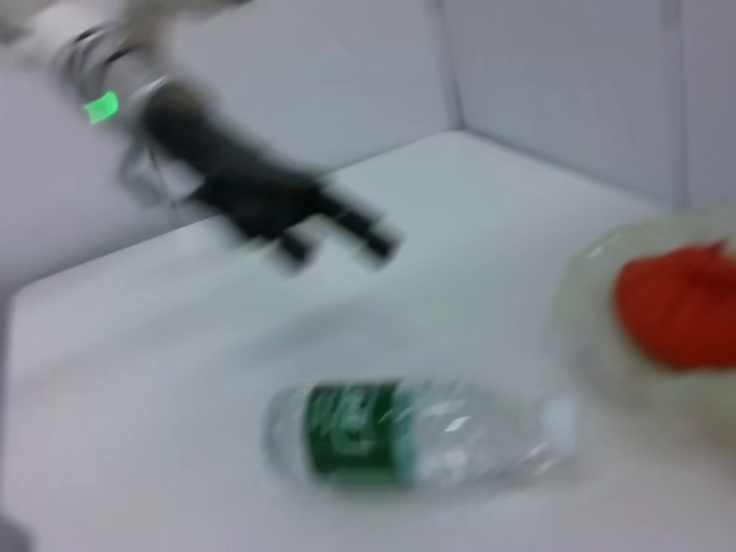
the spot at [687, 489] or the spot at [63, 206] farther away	The spot at [63, 206].
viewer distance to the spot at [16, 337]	70.1 cm.
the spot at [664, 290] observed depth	42.8 cm.
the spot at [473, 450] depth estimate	38.5 cm.
